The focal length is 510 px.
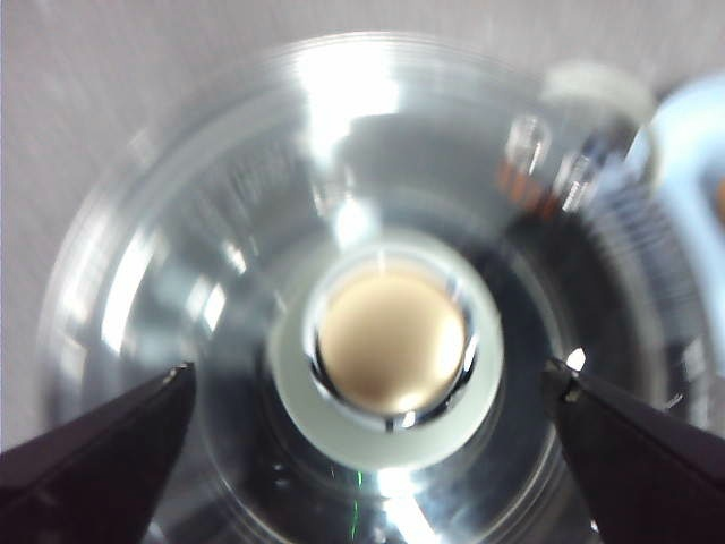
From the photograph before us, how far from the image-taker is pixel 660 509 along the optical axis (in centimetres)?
9.0

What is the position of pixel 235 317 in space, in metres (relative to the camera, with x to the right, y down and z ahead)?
(-0.065, 0.022, 0.245)

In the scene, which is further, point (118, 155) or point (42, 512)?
point (118, 155)

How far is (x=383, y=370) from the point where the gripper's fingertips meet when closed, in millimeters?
4

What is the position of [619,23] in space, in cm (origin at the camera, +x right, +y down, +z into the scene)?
(18.0, -18.1, 37.5)

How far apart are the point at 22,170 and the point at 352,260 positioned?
1.055 feet

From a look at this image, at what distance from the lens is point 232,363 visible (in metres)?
0.248

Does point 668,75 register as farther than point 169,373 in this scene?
Yes

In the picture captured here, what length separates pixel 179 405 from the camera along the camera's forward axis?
120 mm

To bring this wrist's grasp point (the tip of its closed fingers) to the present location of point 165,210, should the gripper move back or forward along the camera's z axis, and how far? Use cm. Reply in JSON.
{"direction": "forward", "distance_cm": 7.0}

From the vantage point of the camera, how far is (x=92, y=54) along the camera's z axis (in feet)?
1.209

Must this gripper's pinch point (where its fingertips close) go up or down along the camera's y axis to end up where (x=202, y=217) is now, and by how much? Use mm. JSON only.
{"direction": "up", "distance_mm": 50}

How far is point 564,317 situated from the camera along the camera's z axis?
235 mm

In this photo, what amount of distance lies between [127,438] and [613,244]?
18.4 centimetres

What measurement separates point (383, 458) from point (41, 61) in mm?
388

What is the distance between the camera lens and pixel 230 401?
24.8 cm

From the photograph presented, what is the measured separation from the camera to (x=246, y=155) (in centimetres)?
21.3

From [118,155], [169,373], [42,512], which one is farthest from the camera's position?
[118,155]

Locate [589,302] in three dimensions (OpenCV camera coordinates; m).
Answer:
(0.094, 0.013, 0.222)

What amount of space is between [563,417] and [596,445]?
0.045 feet

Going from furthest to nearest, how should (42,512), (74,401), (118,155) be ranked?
1. (118,155)
2. (74,401)
3. (42,512)

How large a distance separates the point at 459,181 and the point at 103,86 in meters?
0.277

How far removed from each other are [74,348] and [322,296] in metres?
0.113

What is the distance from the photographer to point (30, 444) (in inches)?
3.51

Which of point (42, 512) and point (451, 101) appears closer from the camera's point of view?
point (42, 512)

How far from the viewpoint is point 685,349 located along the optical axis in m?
0.195

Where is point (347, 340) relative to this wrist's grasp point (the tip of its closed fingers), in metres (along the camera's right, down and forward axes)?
(-0.006, -0.009, 0.002)
